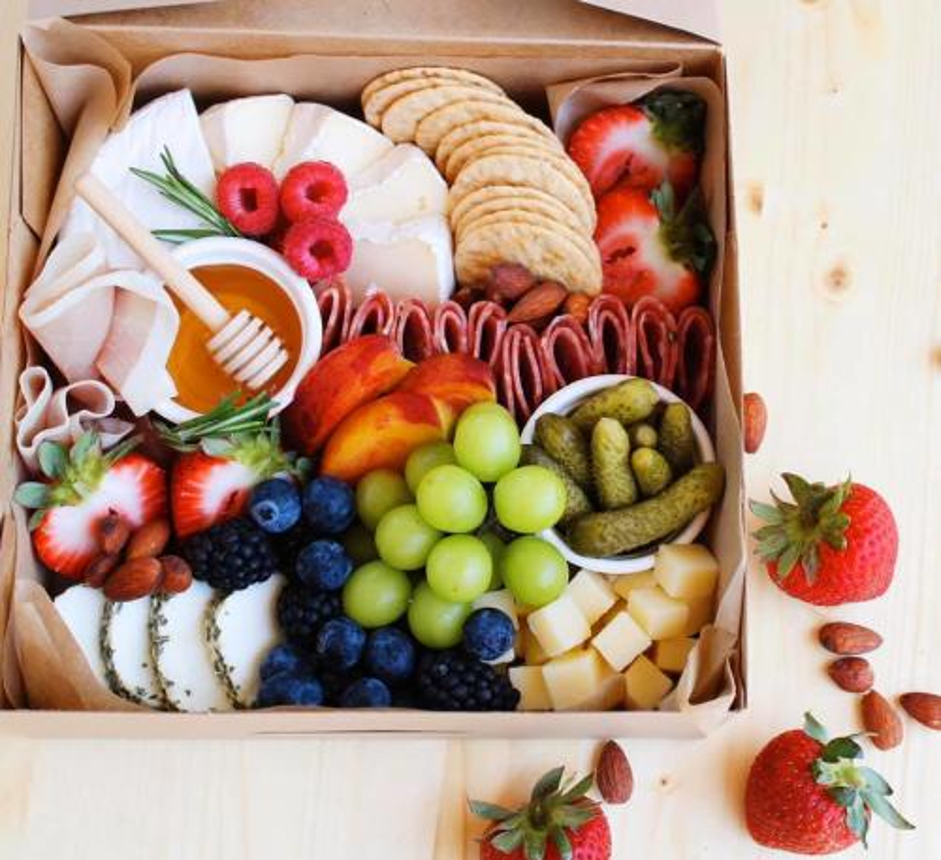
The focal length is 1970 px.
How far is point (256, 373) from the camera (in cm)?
68.7
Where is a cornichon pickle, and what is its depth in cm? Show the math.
Location: (648, 514)
Opposite edges: (573, 548), (723, 480)
Span in the image = sqrt((723 - 573)**2 + (548 - 480)**2) = 165 px
Actual span ~ 5.5 cm
Distance from the camera = focal length * actual span / span in the image = 1970 * 5.5 / 165 = 65.7 cm
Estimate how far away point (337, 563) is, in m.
0.658
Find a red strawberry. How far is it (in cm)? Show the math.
Location: (813, 793)
Opposite edges: (748, 783), (911, 825)
Span in the image = sqrt((911 - 748)**2 + (825 - 783)**2) = 168 px
Actual span ~ 5.6 cm
Distance from the camera = focal length * actual span / span in the image = 1970 * 5.6 / 168 = 65.7 cm
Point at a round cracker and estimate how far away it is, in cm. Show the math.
Location: (524, 177)
Opposite edges: (465, 168), (593, 204)
Span in the image = sqrt((593 - 465)**2 + (204 - 168)**2) = 133 px
Actual span ~ 4.7 cm
Distance from the camera = focal length * actual span / span in the image = 1970 * 4.7 / 133 = 69.6 cm
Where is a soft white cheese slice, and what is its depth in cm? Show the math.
Location: (145, 155)
Opposite edges: (102, 245), (191, 95)
Span in the image = sqrt((191 - 102)**2 + (245 - 95)**2) = 174 px
Actual span ~ 6.2 cm
Distance from the camera = focal length * actual span / span in the image = 1970 * 6.2 / 174 = 70.2 cm
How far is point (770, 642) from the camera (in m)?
0.687
